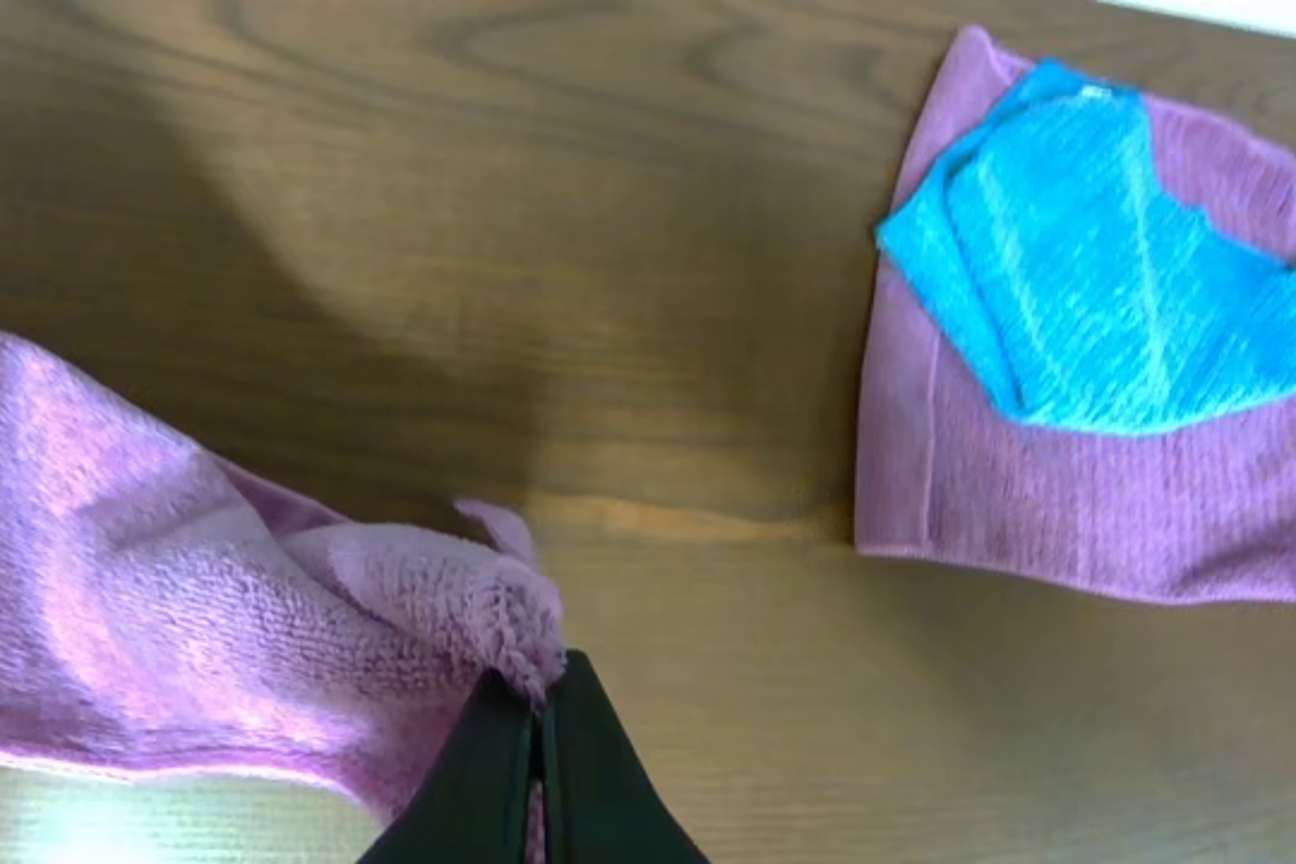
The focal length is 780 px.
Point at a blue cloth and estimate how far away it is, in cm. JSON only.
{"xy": [1124, 322], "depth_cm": 39.0}
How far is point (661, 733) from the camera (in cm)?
33.2
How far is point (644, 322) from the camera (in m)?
0.373
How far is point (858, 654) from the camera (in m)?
0.355
